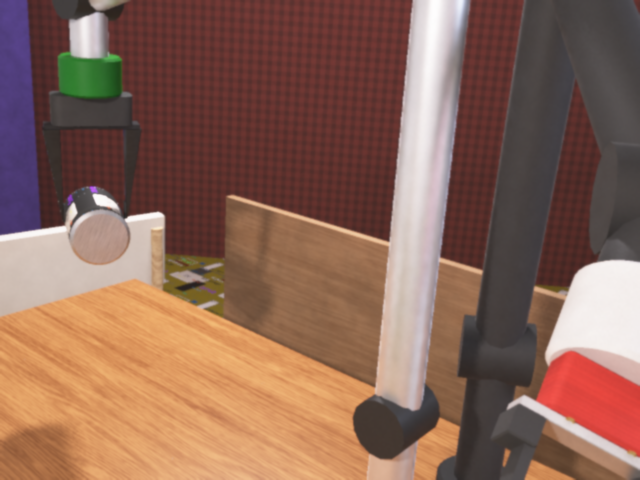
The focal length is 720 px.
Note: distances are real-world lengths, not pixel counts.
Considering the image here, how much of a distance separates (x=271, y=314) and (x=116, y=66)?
0.834 metres

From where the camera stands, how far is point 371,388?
43.10 inches

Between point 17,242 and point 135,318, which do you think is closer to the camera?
point 135,318

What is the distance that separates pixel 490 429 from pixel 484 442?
1.8cm

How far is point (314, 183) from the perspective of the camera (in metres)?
3.710

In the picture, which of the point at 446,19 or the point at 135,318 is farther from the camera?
the point at 135,318

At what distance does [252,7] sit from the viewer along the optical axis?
3.466 meters

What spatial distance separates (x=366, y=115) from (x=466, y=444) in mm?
2900

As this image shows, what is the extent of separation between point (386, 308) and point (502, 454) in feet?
0.979

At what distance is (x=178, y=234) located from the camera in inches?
151.50

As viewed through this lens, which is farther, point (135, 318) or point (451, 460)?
point (135, 318)

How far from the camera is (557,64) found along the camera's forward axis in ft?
2.037

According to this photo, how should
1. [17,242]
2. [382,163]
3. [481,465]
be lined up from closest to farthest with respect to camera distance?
[481,465], [17,242], [382,163]

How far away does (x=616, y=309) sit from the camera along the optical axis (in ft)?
1.222

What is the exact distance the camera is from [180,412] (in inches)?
39.29

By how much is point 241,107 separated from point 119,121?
2777 millimetres

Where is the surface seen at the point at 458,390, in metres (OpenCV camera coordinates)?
(0.253, 0.275, 1.310)

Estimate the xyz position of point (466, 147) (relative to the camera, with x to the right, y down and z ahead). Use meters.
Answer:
(0.735, -0.464, 3.598)

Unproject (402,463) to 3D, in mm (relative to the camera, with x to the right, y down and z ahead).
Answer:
(77, 209, 669)

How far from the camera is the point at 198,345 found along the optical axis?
3.919 ft

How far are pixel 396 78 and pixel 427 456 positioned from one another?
280.9 centimetres

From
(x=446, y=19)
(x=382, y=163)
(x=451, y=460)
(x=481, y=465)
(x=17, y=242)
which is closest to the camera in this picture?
(x=446, y=19)

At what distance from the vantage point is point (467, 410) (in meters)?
0.807
